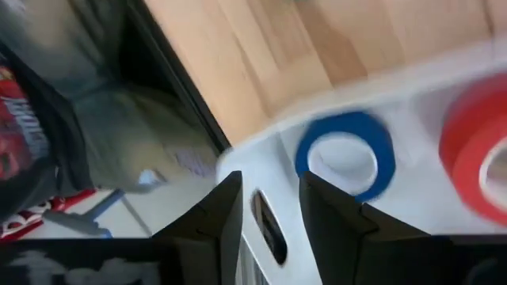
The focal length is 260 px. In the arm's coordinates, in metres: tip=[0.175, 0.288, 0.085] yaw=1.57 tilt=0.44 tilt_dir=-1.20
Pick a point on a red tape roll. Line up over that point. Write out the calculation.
Red tape roll: pixel (479, 154)
Spot straight below the gripper: (320, 108)
Error right in the picture ≈ 0.078 m
Error up in the picture ≈ 0.010 m (as if seen from straight overhead; perspective puts the point's pixel below the landing spot)
Picture right, in the arm's axes = (cos(yaw), sin(yaw)) = (cos(1.57), sin(1.57)) = (0.001, 1.000)
Picture up, in the arm's axes = (-sin(yaw), cos(yaw)) = (-1.000, 0.001)
Move = error right × picture right + error up × picture up = 0.078 × (0.001, 1.000) + 0.010 × (-1.000, 0.001) = (-0.010, 0.078) m
New position = tip + move = (0.175, 0.288) + (-0.010, 0.078) = (0.165, 0.366) m
Length of the move = √((-0.010)² + 0.078²) = 0.079 m
Lined up before the move (within 0.02 m)? 0.079 ≥ 0.02, so no
